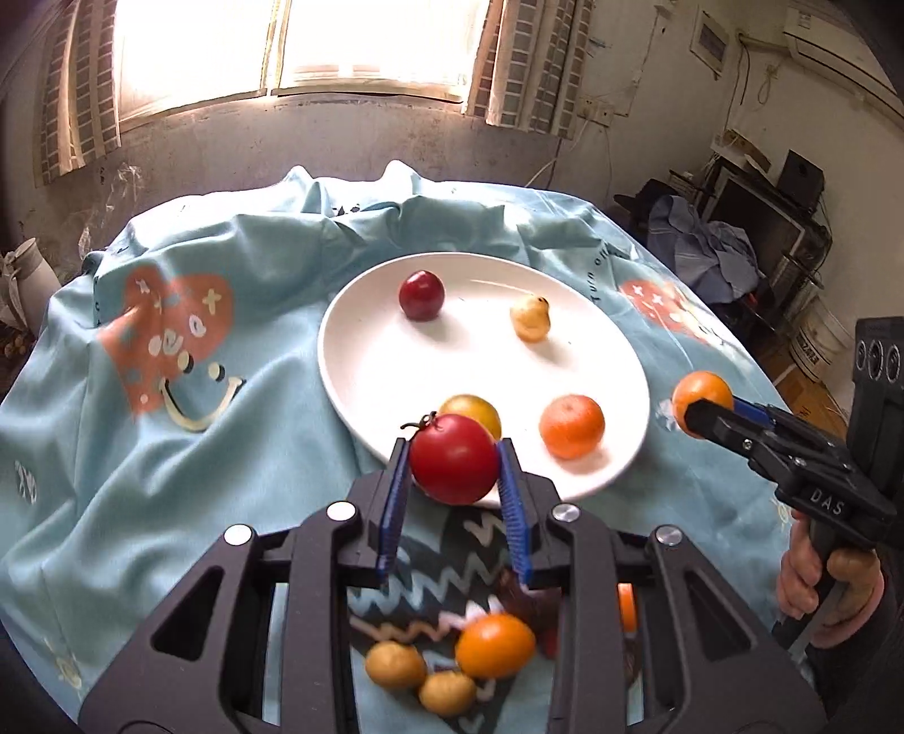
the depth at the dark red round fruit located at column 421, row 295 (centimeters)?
28 centimeters
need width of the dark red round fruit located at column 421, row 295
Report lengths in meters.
0.04 meters
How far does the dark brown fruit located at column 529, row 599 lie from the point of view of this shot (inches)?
5 inches
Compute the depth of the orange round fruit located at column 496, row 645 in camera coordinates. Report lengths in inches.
5 inches
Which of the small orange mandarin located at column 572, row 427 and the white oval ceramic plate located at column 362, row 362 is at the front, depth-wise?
the small orange mandarin
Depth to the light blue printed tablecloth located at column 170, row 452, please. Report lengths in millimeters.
155 millimeters
